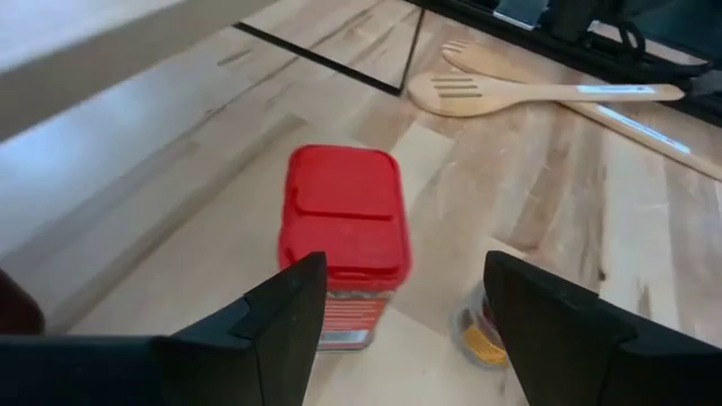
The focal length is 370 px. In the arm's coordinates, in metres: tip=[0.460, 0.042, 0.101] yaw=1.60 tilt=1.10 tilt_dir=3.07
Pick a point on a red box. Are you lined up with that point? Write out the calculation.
Red box: pixel (342, 244)
Going straight down, the gripper lands at: (349, 377)
Error right in the picture ≈ -0.015 m
Error up in the picture ≈ 0.020 m
Picture right, in the arm's axes = (cos(yaw), sin(yaw)) = (cos(1.60), sin(1.60)) = (-0.029, 1.000)
Picture up, in the arm's axes = (-sin(yaw), cos(yaw)) = (-1.000, -0.029)
Move = error right * picture right + error up * picture up = -0.015 * (-0.029, 1.000) + 0.020 * (-1.000, -0.029) = (-0.020, -0.016) m
New position = tip + move = (0.460, 0.042) + (-0.020, -0.016) = (0.440, 0.026) m
Distance to move = sqrt((-0.020)^2 + (-0.016)^2) = 0.026 m
Lined up (within 0.02 m)? 0.026 >= 0.02, so no
